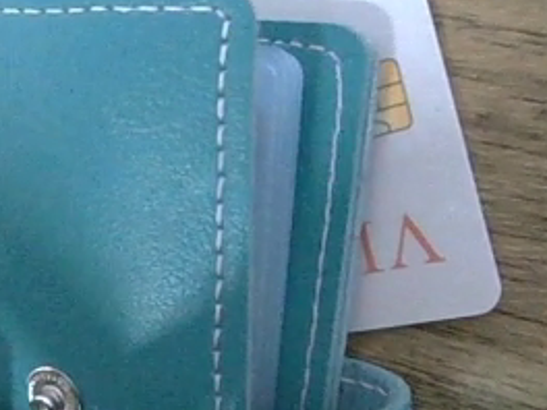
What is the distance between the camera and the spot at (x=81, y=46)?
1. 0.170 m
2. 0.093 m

2.

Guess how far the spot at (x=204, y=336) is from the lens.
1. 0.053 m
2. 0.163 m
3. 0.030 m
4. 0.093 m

4.

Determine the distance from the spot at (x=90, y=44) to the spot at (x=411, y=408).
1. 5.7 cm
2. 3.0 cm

1.

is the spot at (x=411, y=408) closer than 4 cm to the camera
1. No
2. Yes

1.

